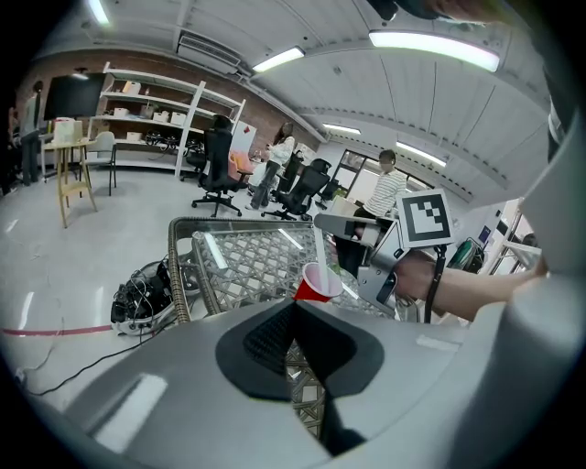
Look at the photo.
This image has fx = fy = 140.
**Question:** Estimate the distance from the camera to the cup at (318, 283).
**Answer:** approximately 0.25m

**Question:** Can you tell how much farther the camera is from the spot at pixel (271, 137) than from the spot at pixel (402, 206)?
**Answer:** approximately 3.89m

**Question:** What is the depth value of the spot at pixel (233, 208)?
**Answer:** approximately 1.92m

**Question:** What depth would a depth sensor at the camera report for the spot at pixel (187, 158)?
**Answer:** approximately 2.18m

